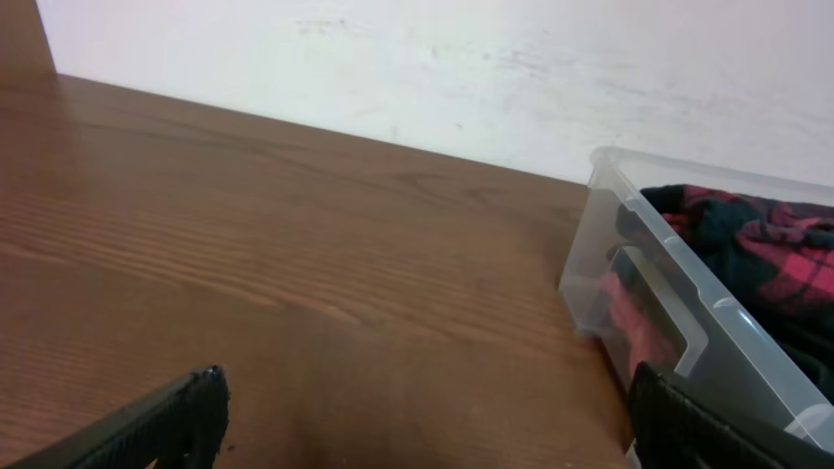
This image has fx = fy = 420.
1. how far do I still have to push forward to be even with the container at (731,357)
Tell me briefly.
The container at (731,357): 8.2 centimetres.
2. The container at (731,357): left or right of the hand? Tell me briefly.
From what I can see, right.
3. I need to center on the plaid cloth at (760,239). Shift left or right? Tell me briefly.
Right!
4. how far till the fingertips are even with the plaid cloth at (760,239)
Tell me briefly.
13.7 centimetres from the fingertips.
